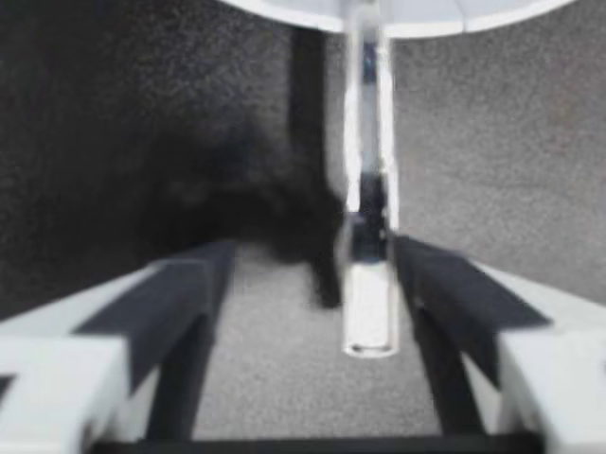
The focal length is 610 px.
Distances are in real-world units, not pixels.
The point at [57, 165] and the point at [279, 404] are 10 cm apart.
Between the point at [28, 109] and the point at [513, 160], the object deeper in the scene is the point at [513, 160].
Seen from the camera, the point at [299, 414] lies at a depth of 19 cm.
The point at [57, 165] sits 15 cm from the camera.
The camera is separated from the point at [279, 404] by 19 cm.
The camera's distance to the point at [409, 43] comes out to 17 cm.
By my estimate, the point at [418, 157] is 18 cm from the camera.
